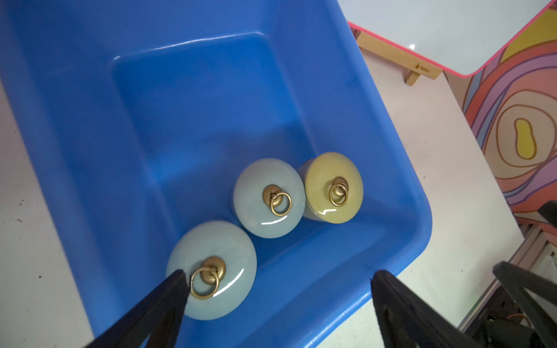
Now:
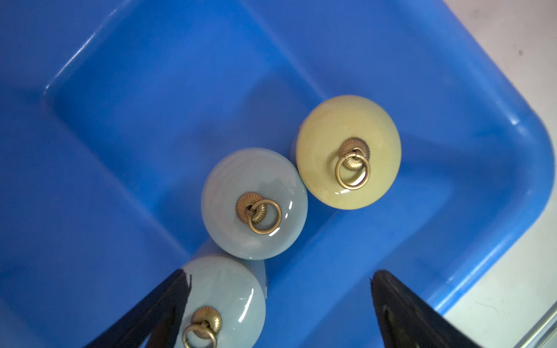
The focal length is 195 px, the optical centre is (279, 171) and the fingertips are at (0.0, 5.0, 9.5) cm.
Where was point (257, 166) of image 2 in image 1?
[281, 170]
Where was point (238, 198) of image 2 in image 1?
[266, 186]
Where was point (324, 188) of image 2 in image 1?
[319, 201]
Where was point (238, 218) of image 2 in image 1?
[263, 199]
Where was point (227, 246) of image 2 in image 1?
[246, 217]
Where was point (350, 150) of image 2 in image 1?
[339, 182]
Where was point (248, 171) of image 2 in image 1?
[276, 172]
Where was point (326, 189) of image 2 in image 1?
[320, 202]
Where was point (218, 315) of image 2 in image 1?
[224, 266]
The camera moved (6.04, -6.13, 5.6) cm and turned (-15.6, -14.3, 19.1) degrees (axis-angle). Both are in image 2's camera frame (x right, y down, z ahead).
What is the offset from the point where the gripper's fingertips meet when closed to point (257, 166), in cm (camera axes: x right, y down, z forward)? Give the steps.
In image 1: (281, 170)
Lens distortion: small
With the camera's turn undone = (281, 170) rotated by (15.6, 14.3, -19.1) degrees = (322, 106)
Parallax in x = 322 - 257 = 65 px
Pixels from centre = 322 - 279 = 43 px
Depth = (focal length * move right - pixels from centre * move ahead) / parallax = (195 * 6.04 - 43 * 5.6) / 65 = (1177.8 - 240.8) / 65 = 937 / 65 = 14.4 cm
Right of the camera = (x - centre x) * depth / focal length = (257 - 279) * 14.4 / 195 = -1.6 cm
Down from the camera = (y - centre y) * depth / focal length = (166 - 171) * 14.4 / 195 = -0.4 cm
Offset = (right, down, depth) - fingertips = (-1.6, -0.4, 14.4) - (0.0, 5.0, 9.5) = (-1.6, -5.4, 4.9) cm
Between the fingers? no
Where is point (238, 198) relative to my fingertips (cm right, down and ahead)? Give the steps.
In image 1: (266, 186)
Lens distortion: small
With the camera's turn undone = (266, 186) rotated by (15.6, 14.3, -19.1) degrees = (311, 128)
Parallax in x = 311 - 238 = 73 px
Pixels from centre = 311 - 279 = 32 px
Depth = (focal length * move right - pixels from centre * move ahead) / parallax = (195 * 6.04 - 32 * 5.6) / 73 = (1177.8 - 179.2) / 73 = 998.6 / 73 = 13.7 cm
Right of the camera = (x - centre x) * depth / focal length = (238 - 279) * 13.7 / 195 = -2.9 cm
Down from the camera = (y - centre y) * depth / focal length = (198 - 171) * 13.7 / 195 = 1.9 cm
Offset = (right, down, depth) - fingertips = (-2.9, 1.9, 13.7) - (0.0, 5.0, 9.5) = (-2.9, -3.1, 4.2) cm
Between the fingers? no
